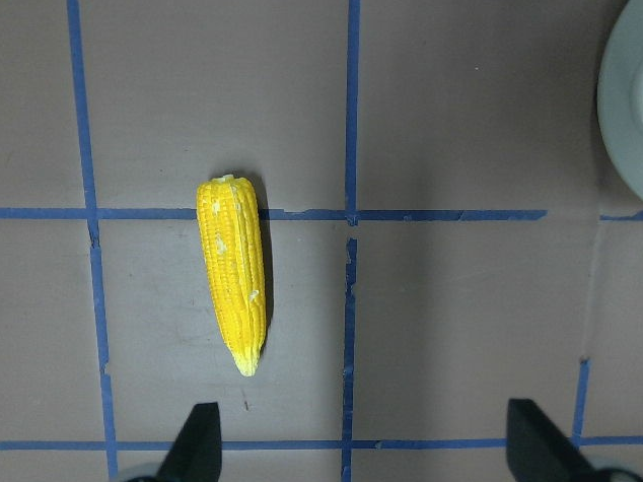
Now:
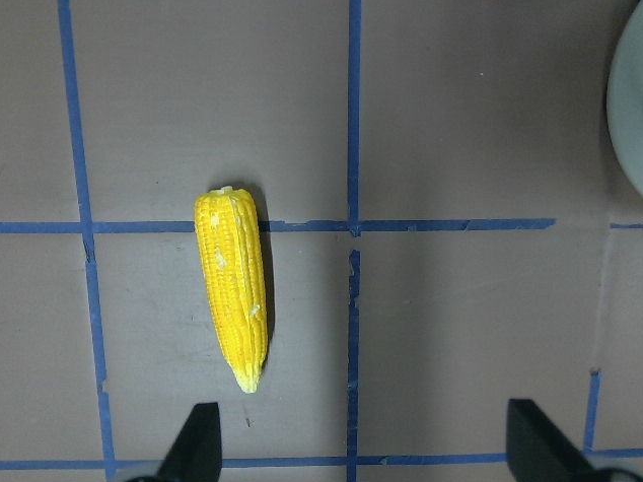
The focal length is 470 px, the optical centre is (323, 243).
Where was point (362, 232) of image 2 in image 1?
[359, 221]
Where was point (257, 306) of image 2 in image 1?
[256, 291]
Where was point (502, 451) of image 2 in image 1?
[494, 437]
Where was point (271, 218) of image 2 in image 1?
[270, 206]
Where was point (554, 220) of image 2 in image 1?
[545, 212]
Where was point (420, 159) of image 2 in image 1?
[416, 151]
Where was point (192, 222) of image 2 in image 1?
[194, 209]
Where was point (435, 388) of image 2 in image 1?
[429, 374]
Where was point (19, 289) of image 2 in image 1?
[25, 273]
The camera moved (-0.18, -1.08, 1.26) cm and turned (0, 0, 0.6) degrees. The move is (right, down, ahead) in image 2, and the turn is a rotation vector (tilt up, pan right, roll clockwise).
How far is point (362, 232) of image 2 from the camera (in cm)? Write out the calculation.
In image 1: (359, 221)
Lens distortion: small
With the camera's turn undone = (359, 221) rotated by (0, 0, -0.6) degrees = (359, 221)
Shift in y = 221 - 232 = -11 px
Pixels from centre = 221 - 243 = -22 px
Depth = (focal length * move down - pixels from centre * move ahead) / shift = (470 * (-1.08) - (-22) * 1.26) / (-11) = (-507.6 - (-27.72)) / (-11) = -479.88 / (-11) = 43.6 cm
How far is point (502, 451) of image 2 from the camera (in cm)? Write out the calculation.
In image 1: (494, 437)
Lens distortion: small
With the camera's turn undone = (494, 437) rotated by (0, 0, -0.6) degrees = (496, 435)
Shift in y = 435 - 451 = -16 px
Pixels from centre = 435 - 243 = 192 px
Depth = (focal length * move down - pixels from centre * move ahead) / shift = (470 * (-1.08) - 192 * 1.26) / (-16) = (-507.6 - 241.92) / (-16) = -749.52 / (-16) = 46.8 cm
